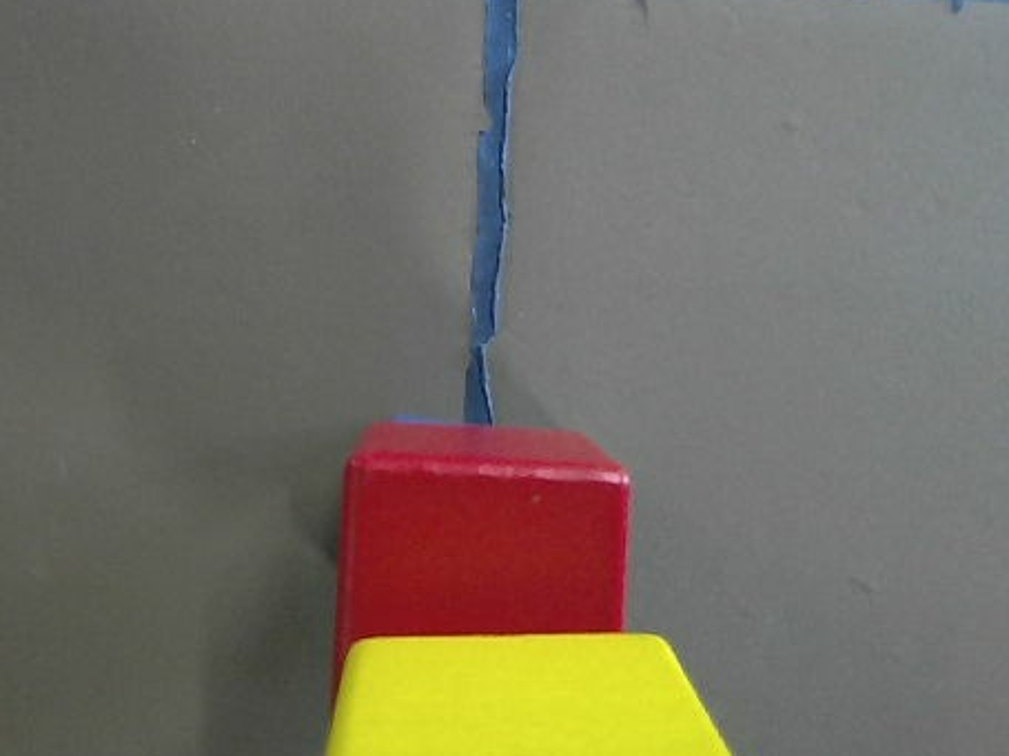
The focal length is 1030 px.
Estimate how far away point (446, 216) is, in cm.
27.9
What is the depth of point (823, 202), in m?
0.283
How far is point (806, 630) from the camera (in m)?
0.282
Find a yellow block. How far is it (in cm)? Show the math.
Position in the image: (475, 717)
Endpoints: (335, 719), (708, 719)
Size in the image = 708 − 335 = 373 px
Actual size ≈ 5.2 cm
Depth = focal length × actual size / size in the image = 1030 × 5.2 / 373 = 14.4 cm
